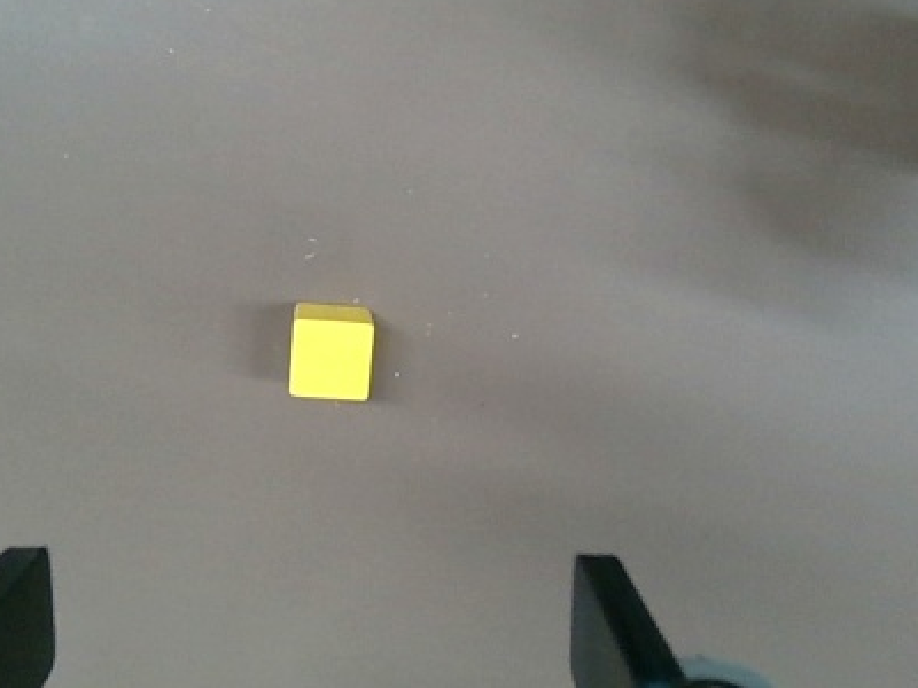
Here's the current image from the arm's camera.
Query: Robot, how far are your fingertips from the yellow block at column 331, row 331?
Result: ~0.38 m
